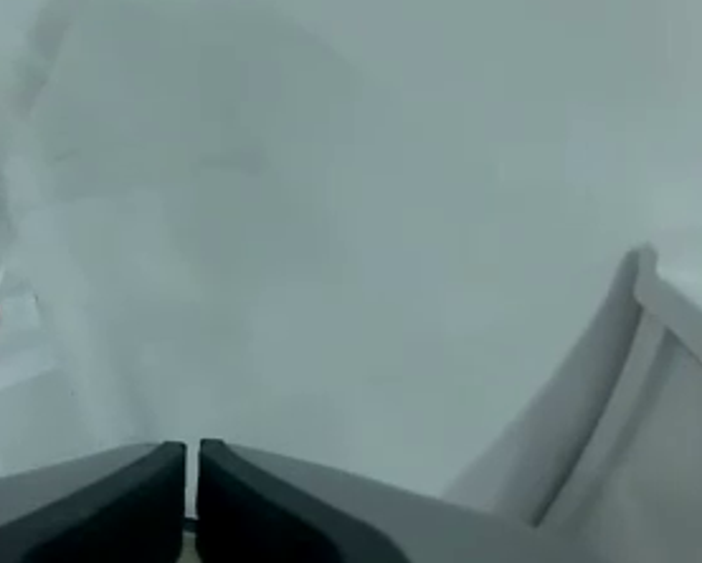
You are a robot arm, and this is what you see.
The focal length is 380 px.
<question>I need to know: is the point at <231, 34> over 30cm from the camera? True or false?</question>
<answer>true</answer>
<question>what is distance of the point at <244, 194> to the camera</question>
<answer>46.8cm</answer>
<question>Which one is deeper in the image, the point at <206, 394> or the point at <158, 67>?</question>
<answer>the point at <206, 394></answer>
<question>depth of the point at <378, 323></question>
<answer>56.0cm</answer>
